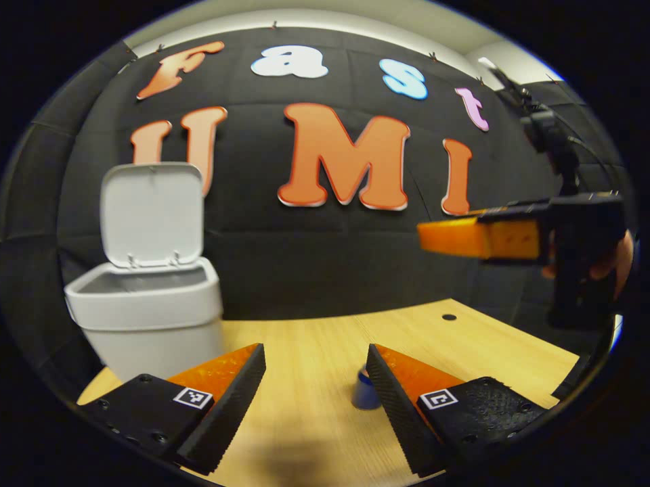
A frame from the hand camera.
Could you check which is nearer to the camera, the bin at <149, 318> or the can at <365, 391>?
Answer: the bin
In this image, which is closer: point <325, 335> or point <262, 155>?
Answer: point <262, 155>
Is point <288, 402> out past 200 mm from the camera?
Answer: yes
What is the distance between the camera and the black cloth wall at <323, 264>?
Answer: 601 mm
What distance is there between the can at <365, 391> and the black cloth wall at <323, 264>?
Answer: 398 mm
